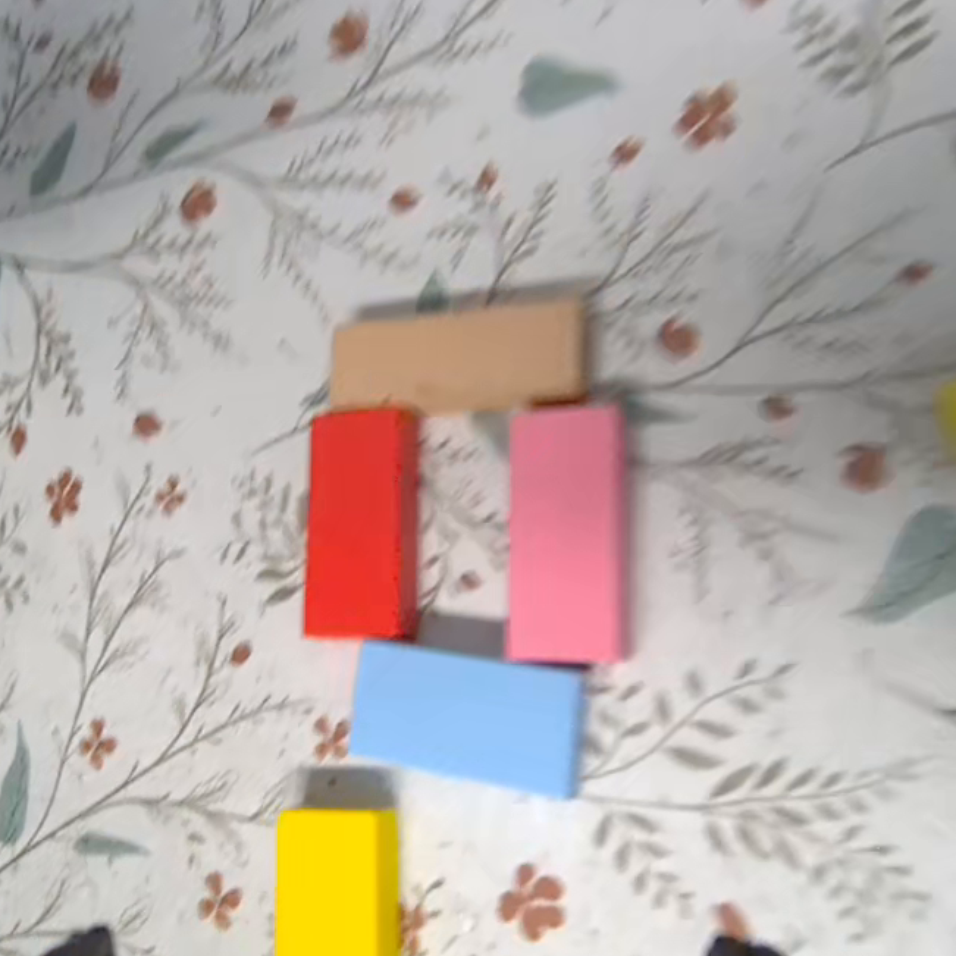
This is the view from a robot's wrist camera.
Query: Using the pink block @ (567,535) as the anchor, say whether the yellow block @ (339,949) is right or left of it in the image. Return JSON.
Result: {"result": "left"}
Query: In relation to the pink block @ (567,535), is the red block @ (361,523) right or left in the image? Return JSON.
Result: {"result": "left"}
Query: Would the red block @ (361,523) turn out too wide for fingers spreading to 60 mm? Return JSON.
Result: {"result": false}
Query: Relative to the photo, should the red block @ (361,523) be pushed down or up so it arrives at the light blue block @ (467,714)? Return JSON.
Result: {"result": "down"}
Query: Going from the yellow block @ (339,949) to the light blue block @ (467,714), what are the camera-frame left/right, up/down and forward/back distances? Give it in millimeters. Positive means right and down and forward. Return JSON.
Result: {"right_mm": 33, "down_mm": -56, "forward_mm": 0}
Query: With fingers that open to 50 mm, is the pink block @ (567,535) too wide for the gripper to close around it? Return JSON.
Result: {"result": false}
